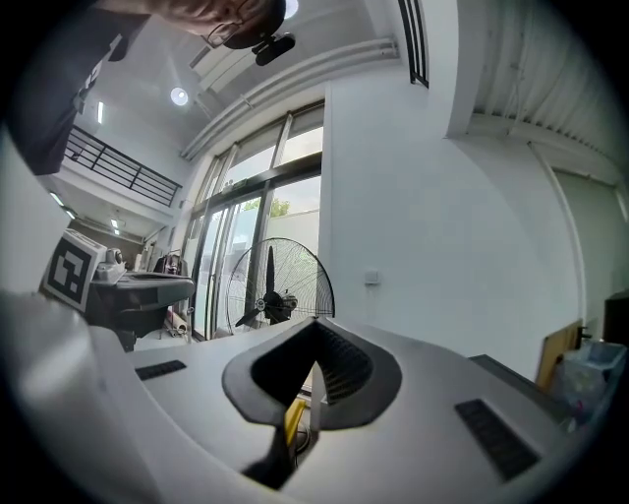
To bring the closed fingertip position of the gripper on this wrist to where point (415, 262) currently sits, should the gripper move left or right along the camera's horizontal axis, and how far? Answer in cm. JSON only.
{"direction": "right", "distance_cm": 65.2}

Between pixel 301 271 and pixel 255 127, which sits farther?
pixel 255 127

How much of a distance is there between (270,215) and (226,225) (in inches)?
42.30

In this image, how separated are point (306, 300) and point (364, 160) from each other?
1.234 m

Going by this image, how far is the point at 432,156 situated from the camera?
947 millimetres

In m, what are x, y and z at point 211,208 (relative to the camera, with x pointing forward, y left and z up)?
(2.695, 2.226, 0.774)

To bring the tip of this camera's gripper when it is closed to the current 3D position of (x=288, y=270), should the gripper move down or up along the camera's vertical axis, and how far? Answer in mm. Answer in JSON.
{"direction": "down", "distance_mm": 106}

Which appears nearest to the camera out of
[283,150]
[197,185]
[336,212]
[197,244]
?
[336,212]

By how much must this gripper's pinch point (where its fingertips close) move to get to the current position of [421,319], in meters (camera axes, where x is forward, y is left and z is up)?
(0.668, -0.661, -0.418)

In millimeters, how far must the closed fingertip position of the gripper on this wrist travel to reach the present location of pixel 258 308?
820

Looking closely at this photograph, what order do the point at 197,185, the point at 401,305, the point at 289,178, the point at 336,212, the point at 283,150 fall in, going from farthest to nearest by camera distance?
the point at 197,185
the point at 283,150
the point at 289,178
the point at 336,212
the point at 401,305

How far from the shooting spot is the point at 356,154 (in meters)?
1.246

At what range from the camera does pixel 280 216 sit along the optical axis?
191.9 centimetres

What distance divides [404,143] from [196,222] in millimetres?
4200

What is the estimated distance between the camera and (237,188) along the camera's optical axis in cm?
234.3

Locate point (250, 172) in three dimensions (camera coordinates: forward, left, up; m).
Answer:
(2.529, 1.288, 1.375)

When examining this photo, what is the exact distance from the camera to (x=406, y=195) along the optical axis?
0.993 meters

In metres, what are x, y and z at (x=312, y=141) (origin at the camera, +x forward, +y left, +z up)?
(2.089, 0.093, 1.650)

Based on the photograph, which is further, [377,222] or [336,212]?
[336,212]

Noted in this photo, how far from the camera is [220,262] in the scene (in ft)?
7.517

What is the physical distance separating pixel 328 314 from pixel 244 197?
7.956 ft

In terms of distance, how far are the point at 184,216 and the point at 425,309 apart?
15.368 feet

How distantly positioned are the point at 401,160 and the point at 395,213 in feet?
1.624

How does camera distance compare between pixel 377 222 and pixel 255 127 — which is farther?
pixel 255 127

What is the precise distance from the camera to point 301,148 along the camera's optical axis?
2.145 meters

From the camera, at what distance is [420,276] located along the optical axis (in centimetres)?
84.8

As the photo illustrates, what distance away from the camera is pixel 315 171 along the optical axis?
182.8cm
